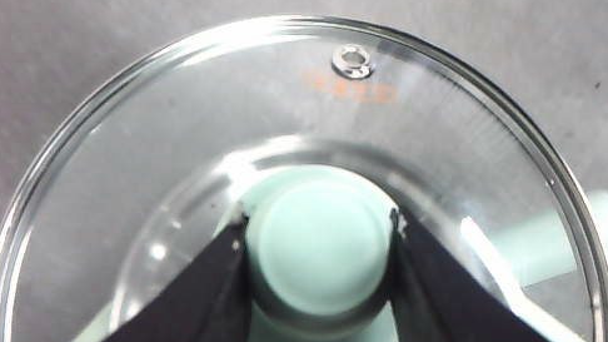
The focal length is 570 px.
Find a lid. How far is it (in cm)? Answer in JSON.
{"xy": [315, 123], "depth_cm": 18.5}
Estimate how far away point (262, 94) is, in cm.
18.1
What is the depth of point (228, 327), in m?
0.10
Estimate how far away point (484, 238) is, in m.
0.18
